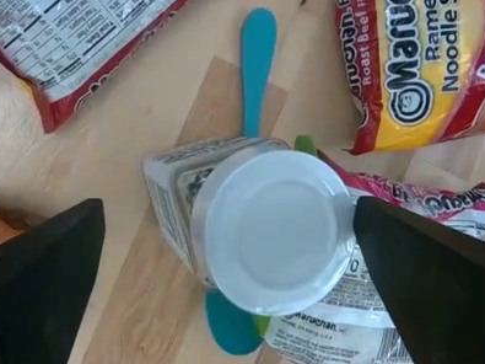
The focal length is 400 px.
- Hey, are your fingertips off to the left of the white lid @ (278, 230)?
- Yes.
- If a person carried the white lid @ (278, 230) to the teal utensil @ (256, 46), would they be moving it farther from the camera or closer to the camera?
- Farther.
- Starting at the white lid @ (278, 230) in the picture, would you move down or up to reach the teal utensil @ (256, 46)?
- Up.
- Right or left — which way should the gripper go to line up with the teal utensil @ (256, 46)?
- Right.
